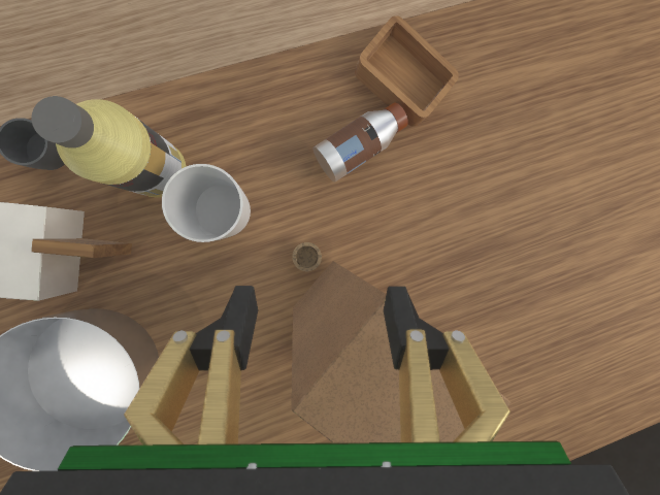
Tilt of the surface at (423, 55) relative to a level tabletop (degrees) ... 89
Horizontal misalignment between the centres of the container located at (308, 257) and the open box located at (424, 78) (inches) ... 10
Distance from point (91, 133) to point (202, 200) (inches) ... 6
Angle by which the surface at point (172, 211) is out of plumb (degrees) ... 2
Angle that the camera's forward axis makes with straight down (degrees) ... 7
